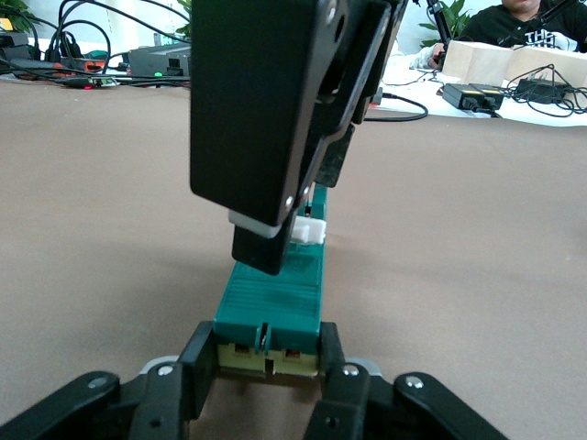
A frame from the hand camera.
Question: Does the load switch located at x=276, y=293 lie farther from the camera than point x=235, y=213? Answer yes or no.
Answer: Yes

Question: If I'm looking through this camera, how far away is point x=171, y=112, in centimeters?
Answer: About 50.7 cm

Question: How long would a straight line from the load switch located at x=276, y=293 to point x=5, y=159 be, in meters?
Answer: About 0.333 m

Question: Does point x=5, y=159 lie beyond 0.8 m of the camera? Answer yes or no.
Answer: No

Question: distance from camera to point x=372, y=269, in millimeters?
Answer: About 222 mm

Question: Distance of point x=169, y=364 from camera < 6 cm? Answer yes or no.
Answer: No

